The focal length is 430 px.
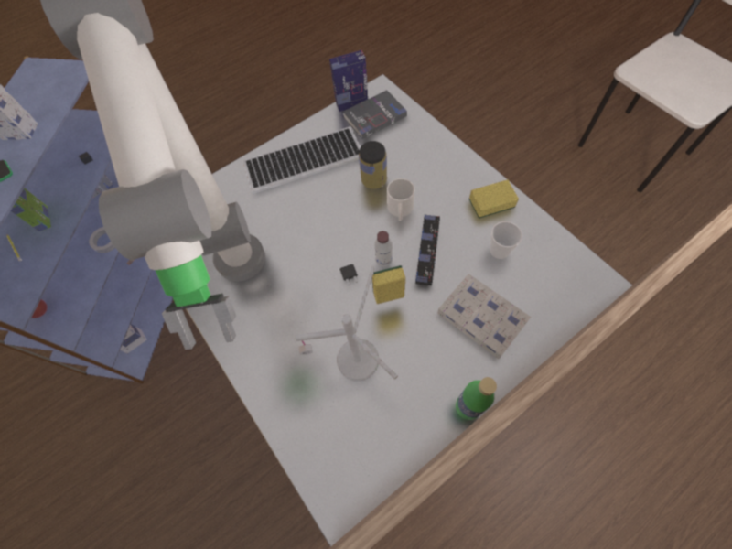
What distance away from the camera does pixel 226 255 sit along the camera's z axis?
109.5cm

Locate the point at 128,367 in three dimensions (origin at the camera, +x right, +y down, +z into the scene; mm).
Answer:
(-1049, 410, 1908)

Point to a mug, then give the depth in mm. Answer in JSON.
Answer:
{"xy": [400, 192], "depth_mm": 1247}

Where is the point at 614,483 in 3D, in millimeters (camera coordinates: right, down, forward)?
(925, 779, 1607)

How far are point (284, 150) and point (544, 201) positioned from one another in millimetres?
1420

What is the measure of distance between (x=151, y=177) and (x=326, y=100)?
2.171 metres

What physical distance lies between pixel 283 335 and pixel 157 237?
54.3 cm

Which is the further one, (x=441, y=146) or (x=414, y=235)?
(x=441, y=146)

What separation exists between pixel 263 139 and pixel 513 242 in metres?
1.786

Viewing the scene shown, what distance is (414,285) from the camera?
3.720ft

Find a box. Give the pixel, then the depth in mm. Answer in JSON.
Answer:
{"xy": [349, 80], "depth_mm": 1330}

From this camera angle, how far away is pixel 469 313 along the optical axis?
1.056m

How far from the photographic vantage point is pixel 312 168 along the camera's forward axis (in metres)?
1.304

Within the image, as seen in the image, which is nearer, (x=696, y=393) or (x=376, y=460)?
(x=376, y=460)

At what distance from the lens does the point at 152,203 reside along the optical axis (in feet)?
1.907

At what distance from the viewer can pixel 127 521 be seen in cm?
164.7

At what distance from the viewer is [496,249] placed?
1110 mm

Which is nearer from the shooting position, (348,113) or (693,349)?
(348,113)

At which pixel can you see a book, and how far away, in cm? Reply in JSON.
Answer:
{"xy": [374, 113], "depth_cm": 138.2}

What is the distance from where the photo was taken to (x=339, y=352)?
1.051m
